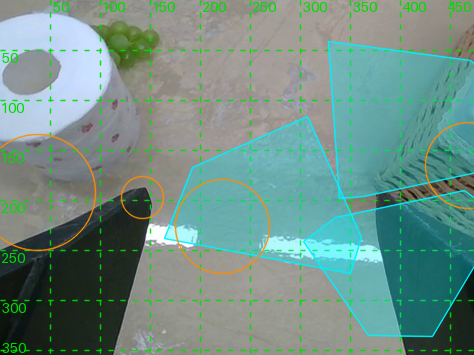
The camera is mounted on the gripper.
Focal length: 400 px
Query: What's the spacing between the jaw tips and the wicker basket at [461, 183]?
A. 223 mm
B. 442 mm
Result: A
